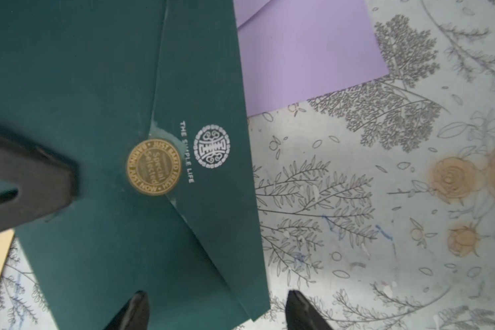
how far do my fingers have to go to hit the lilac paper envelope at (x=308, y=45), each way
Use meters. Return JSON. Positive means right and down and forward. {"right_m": 0.063, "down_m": -0.095, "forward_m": 0.118}
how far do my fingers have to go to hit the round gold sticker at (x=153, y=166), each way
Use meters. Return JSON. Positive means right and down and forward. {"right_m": -0.030, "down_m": -0.046, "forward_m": 0.030}
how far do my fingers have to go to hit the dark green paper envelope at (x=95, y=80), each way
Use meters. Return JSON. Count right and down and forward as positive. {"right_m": -0.049, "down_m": -0.080, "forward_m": 0.032}
